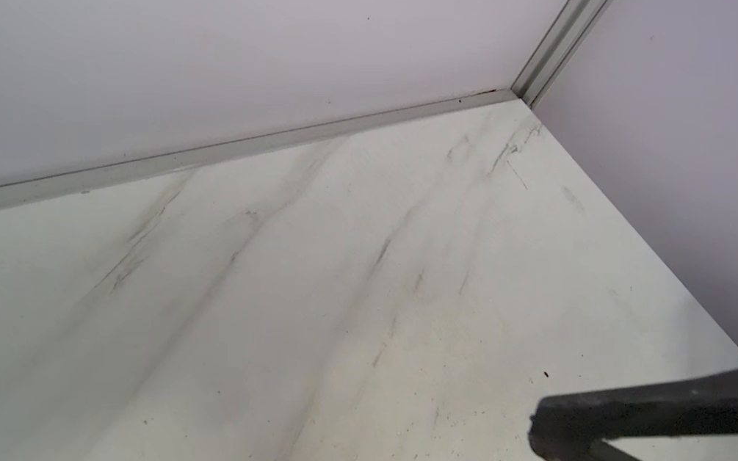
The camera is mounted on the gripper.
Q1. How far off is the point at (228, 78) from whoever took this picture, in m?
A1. Maybe 0.381 m.

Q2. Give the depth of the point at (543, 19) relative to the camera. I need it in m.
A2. Close to 0.594 m.

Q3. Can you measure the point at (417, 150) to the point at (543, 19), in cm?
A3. Approximately 23.5 cm.

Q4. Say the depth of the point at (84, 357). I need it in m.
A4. Around 0.266 m.

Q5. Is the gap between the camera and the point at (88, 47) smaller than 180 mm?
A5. no

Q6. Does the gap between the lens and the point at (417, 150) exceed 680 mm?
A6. no

